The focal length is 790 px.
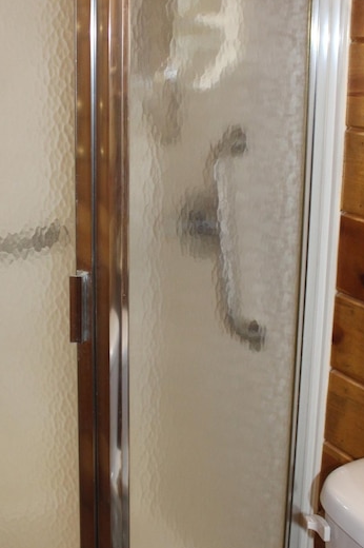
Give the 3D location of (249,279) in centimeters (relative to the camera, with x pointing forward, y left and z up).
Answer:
(157, -13, -1)

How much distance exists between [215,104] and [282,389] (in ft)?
2.03

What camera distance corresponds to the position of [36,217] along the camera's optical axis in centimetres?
142

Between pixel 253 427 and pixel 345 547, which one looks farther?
pixel 253 427

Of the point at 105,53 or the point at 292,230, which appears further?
the point at 292,230

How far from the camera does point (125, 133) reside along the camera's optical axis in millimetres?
1313

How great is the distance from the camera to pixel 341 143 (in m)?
1.54

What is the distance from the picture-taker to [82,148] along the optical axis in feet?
4.35

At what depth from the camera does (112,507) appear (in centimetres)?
151

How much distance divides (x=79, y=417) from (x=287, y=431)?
0.48m

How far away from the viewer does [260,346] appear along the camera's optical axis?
5.33 feet

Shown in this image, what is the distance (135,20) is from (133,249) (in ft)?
1.28

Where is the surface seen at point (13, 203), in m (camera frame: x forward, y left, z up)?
(1.44, 0.31, 0.13)

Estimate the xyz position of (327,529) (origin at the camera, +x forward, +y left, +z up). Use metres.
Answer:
(1.42, -0.25, -0.44)

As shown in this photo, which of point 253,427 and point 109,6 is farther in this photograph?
point 253,427

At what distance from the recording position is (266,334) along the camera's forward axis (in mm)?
1627

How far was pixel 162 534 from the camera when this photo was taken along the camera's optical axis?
161 cm

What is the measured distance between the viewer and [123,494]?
151 centimetres

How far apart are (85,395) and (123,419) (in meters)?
0.08

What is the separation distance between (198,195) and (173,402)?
0.40 meters

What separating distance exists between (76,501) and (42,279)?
0.43m
